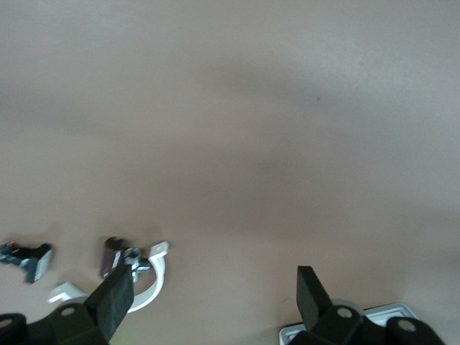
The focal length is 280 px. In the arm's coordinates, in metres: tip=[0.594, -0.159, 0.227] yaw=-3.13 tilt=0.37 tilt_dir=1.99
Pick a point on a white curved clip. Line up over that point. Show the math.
White curved clip: at (66, 291)
Going straight down, the gripper lands at: (196, 151)
Gap right in the picture ~ -0.218 m
Gap up in the picture ~ -0.212 m
Picture right, in the arm's axes = (cos(yaw), sin(yaw)) = (cos(-3.13), sin(-3.13)) = (-1.000, -0.012)
Picture up, in the arm's axes = (-sin(yaw), cos(yaw)) = (0.012, -1.000)
Move = gap right * picture right + gap up * picture up = -0.218 * (-1.000, -0.012) + (-0.212) * (0.012, -1.000) = (0.215, 0.215) m
Goal = tip + move = (0.594, -0.159) + (0.215, 0.215) = (0.809, 0.056) m
Length of the move = sqrt(0.215**2 + 0.215**2) = 0.304 m
Already lined up (within 0.02 m)? 0.304 >= 0.02, so no
